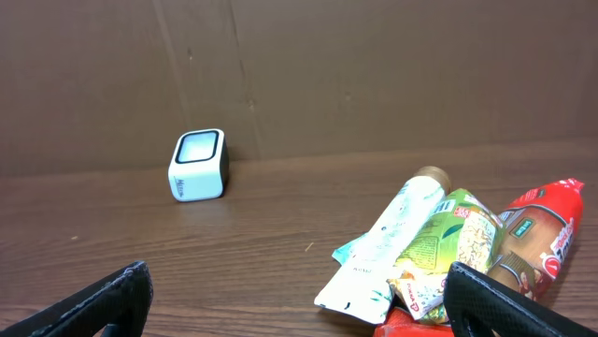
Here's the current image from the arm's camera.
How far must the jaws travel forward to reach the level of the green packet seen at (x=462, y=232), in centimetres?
around 13.7 cm
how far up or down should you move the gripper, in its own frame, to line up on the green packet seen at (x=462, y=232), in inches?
down 3.3 in
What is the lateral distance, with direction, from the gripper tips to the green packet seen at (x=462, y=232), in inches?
right 5.5 in
